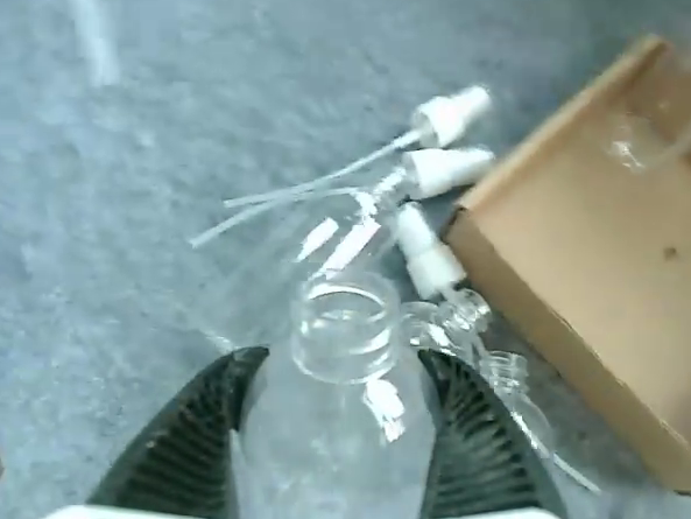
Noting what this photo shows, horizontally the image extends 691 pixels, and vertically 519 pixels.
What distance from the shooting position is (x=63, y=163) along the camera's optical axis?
0.813 ft

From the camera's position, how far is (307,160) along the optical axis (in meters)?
0.261

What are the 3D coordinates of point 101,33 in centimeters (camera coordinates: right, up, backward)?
(-12.5, 11.6, -27.5)

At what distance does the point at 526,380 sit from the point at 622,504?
0.205ft

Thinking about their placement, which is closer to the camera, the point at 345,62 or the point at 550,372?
the point at 550,372

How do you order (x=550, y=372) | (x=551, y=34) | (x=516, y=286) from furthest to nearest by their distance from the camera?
(x=551, y=34) > (x=550, y=372) > (x=516, y=286)

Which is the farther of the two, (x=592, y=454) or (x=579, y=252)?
(x=579, y=252)

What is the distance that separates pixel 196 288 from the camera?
23.4cm

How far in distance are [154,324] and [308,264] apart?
71 mm

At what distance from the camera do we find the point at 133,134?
0.841 feet

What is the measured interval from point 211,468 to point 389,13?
0.275m

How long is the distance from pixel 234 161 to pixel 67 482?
15.2 cm

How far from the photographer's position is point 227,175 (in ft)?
0.833

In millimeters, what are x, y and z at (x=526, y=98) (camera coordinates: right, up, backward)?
(99, 88, -287)

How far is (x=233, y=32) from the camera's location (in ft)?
0.928

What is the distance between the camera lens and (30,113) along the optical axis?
25.5 centimetres

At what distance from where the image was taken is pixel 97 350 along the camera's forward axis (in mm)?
221

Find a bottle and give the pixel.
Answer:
(338,385)
